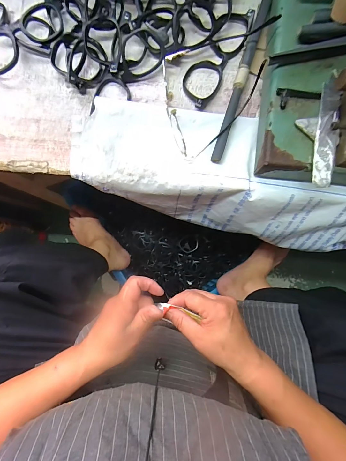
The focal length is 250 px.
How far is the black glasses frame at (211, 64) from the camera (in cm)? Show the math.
Opposite edges: (254, 11), (194, 105)
True span ≈ 14.6 cm
Span in the image = √((254 − 194)² + (105 − 11)²) = 112 px
Distance from the camera = focal length × true span ÷ span in the image = 250 × 14.6 ÷ 112 = 32.6 cm
